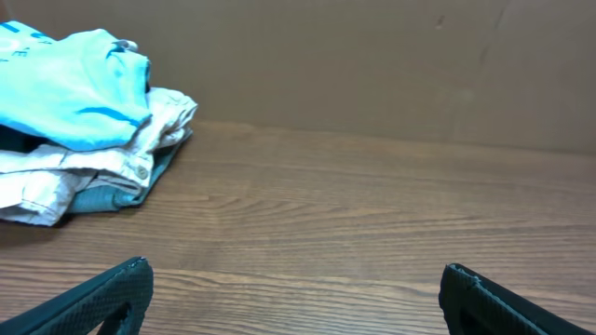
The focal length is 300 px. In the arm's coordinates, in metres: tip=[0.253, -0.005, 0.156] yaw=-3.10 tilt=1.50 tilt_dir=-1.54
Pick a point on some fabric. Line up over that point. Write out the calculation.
Fabric: at (75, 82)
Where the gripper would land: below the image
Gap right in the image ≈ -0.240 m
Gap up in the image ≈ 0.261 m
Image right, in the arm's axes = (cos(yaw), sin(yaw)) = (cos(-3.10), sin(-3.10)) = (-0.999, -0.042)
Image up, in the arm's axes = (-sin(yaw), cos(yaw)) = (0.042, -0.999)
Move = gap right × image right + gap up × image up = -0.240 × (-0.999, -0.042) + 0.261 × (0.042, -0.999) = (0.251, -0.251) m
Goal = tip + move = (0.253, -0.005) + (0.251, -0.251) = (0.504, -0.256) m
Distance to move = √(0.251² + (-0.251)²) = 0.355 m
Lined up before moving (within 0.02 m)? 0.355 ≥ 0.02, so no
